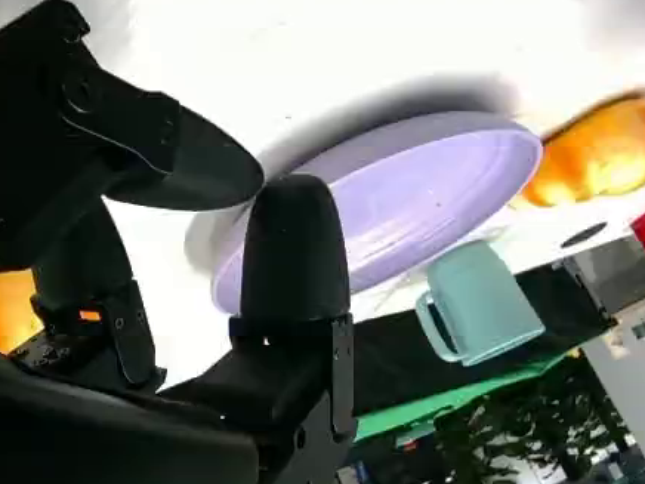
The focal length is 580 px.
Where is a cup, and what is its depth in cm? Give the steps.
Location: (478, 305)
Edge pixels: (426, 336), (515, 279)
Apparent span = √((515 - 426)² + (336 - 279)²) = 106 px
Real span ≈ 9.4 cm
Distance from the camera = focal length · real span / apparent span = 580 · 9.4 / 106 = 51.4 cm
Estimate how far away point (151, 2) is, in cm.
16.0
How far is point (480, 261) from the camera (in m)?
0.52
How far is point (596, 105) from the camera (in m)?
0.35
